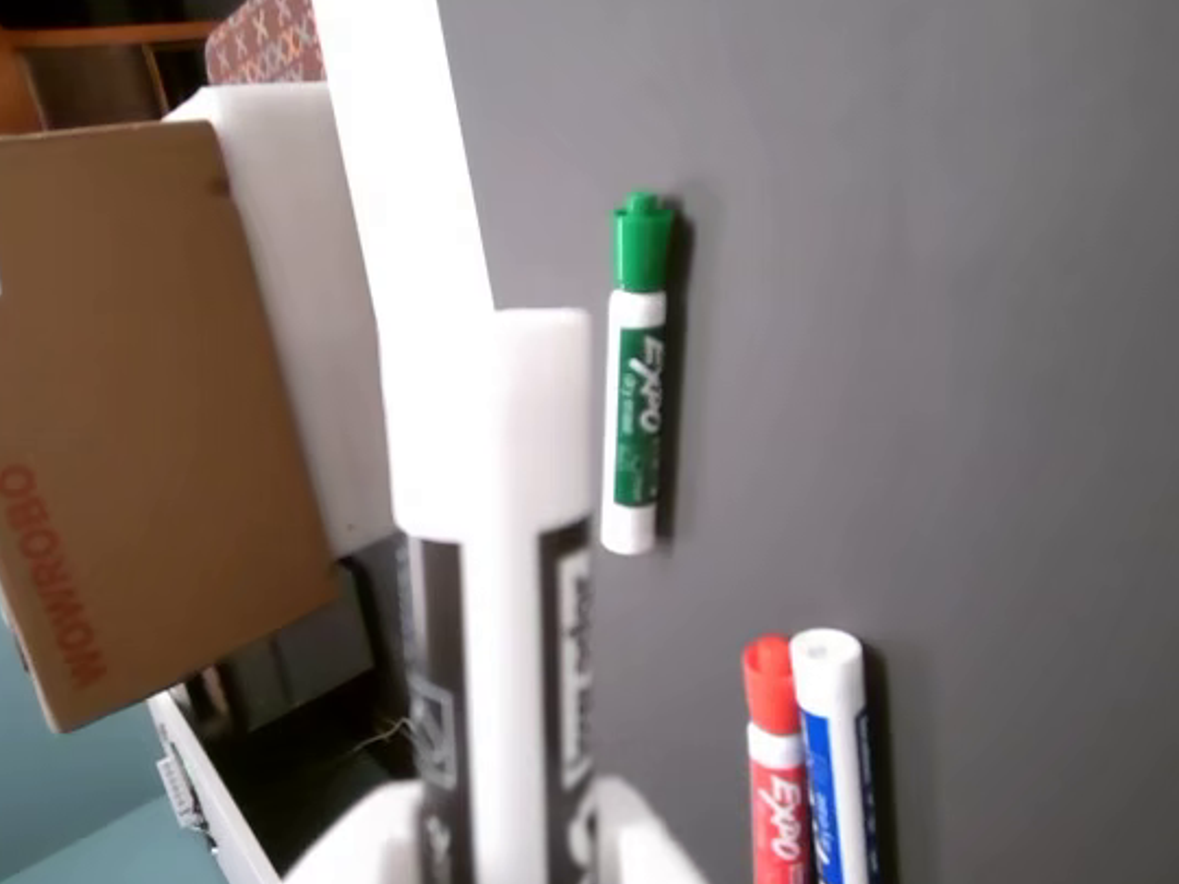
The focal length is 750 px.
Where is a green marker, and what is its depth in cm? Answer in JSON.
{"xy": [636, 378], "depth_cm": 23.9}
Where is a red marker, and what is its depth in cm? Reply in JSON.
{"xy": [771, 815], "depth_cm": 24.1}
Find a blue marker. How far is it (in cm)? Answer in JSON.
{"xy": [837, 791], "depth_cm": 21.7}
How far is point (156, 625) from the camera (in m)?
0.60
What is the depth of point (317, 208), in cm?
66.0
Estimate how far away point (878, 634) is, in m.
0.21
